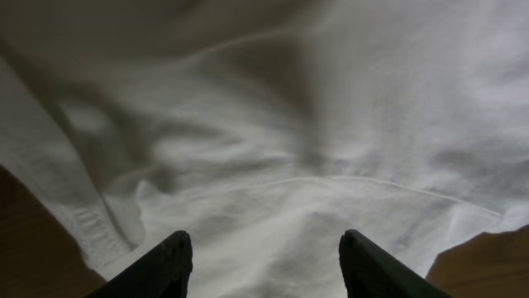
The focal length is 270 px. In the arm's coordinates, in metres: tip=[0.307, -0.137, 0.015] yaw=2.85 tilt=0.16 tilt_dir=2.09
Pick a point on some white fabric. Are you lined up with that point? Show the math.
White fabric: at (263, 124)
Where the gripper would land: (257, 197)
Gap right in the image ~ 0.002 m
Gap up in the image ~ 0.035 m
Image right, in the arm's axes = (cos(yaw), sin(yaw)) = (cos(2.85), sin(2.85)) = (-0.958, 0.287)
Image up, in the arm's axes = (-sin(yaw), cos(yaw)) = (-0.287, -0.958)
Move = gap right * image right + gap up * image up = 0.002 * (-0.958, 0.287) + 0.035 * (-0.287, -0.958) = (-0.012, -0.033) m
Target = tip + move = (0.307, -0.137) + (-0.012, -0.033) = (0.295, -0.170) m
Length of the move = sqrt((-0.012)**2 + (-0.033)**2) = 0.035 m
Lined up (within 0.02 m)? 0.035 >= 0.02, so no
